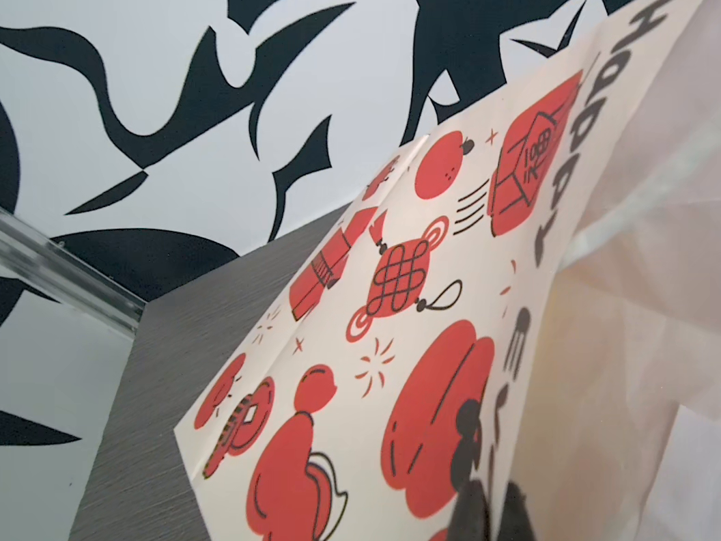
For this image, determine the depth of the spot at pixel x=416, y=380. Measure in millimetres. Roughly 137 mm from the viewpoint.
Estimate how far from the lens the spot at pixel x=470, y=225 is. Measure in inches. Maybe 6.1 in.
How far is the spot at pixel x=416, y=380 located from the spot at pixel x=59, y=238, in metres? About 0.590 m, straight-line.
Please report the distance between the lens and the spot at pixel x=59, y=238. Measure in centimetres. It's about 61.8 cm away.
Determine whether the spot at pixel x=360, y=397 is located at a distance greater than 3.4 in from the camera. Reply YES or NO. YES.
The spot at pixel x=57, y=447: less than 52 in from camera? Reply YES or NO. YES.
